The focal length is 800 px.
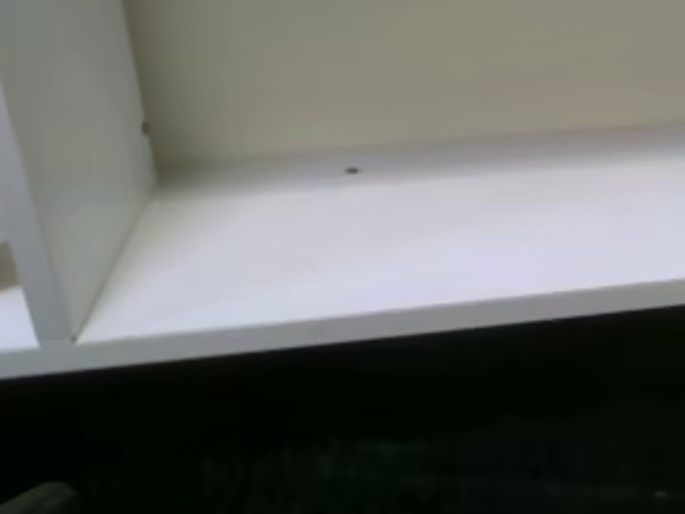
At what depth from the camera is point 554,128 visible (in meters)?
0.481

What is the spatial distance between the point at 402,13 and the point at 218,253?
0.175 m

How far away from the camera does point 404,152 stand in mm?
471

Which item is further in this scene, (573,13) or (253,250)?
(573,13)

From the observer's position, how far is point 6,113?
0.919ft

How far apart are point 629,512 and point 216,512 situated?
0.578 feet

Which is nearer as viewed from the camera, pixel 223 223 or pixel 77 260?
pixel 77 260

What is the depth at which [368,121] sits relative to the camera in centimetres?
47.5

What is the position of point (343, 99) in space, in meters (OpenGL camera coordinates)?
(0.002, 0.091, -0.469)

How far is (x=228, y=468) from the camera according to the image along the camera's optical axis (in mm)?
380

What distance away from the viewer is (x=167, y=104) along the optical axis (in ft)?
1.531

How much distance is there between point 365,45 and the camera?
45.4 centimetres

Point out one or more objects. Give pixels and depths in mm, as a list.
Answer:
- divider (23, 57): 296 mm

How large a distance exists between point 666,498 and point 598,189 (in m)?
0.159

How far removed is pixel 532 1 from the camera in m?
0.445

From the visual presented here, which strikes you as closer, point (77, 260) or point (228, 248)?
point (77, 260)

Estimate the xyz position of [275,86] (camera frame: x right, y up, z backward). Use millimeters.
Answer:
(-36, 96, -464)

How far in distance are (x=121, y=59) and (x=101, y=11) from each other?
0.030m
